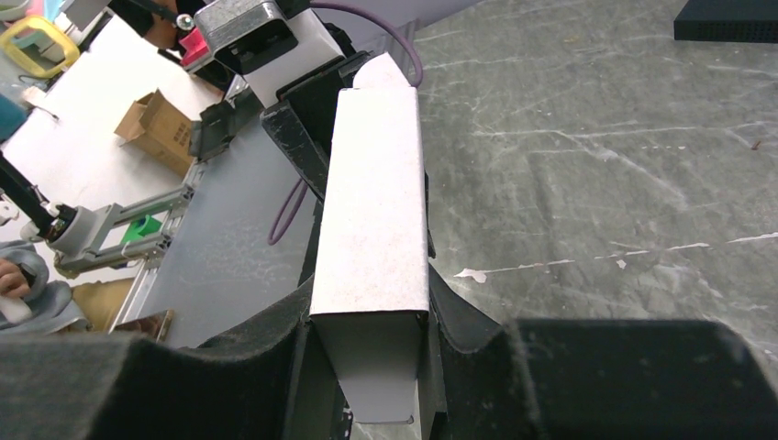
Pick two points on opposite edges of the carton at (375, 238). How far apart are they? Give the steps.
Real size ≈ 2.6 cm
Edges: (320, 232), (427, 245)
Size in the image = √((427 - 320)² + (245 - 232)²) = 108 px
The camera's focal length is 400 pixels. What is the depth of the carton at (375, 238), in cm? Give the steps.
Depth = focal length × real size / size in the image = 400 × 2.6 / 108 = 9.6 cm
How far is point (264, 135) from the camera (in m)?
0.819
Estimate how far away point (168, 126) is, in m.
2.547
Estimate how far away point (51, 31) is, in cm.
234.4
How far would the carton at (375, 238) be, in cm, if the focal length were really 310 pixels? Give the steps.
Depth = focal length × real size / size in the image = 310 × 2.6 / 108 = 7.5 cm
